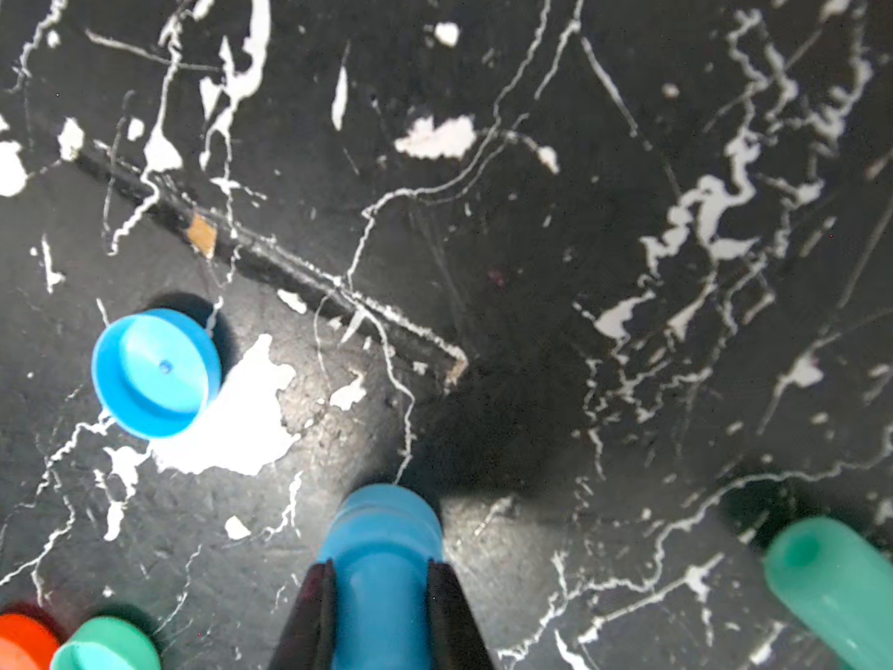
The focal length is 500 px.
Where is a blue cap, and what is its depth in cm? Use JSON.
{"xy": [156, 368], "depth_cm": 10.8}
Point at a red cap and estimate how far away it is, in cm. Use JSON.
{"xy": [3, 662], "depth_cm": 13.8}
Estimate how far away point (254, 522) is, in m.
0.117
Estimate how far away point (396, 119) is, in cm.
9.1
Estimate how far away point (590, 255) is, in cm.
9.2
